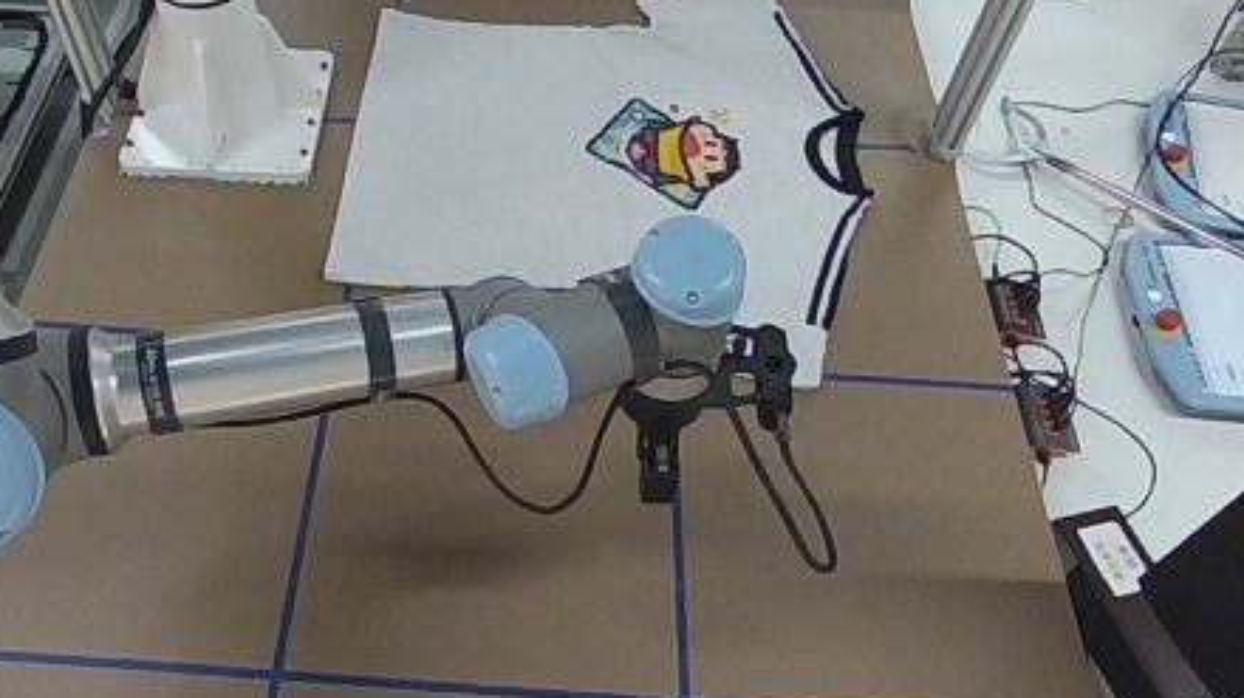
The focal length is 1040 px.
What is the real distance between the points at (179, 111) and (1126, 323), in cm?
132.0
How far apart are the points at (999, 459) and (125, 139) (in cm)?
118.4
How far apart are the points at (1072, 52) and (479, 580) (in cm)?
141.7
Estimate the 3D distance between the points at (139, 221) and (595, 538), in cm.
73.0
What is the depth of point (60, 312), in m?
1.28
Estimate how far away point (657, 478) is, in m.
0.86
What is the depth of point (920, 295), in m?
1.30
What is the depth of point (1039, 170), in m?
1.57
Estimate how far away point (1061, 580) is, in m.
1.09
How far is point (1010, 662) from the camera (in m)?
1.03
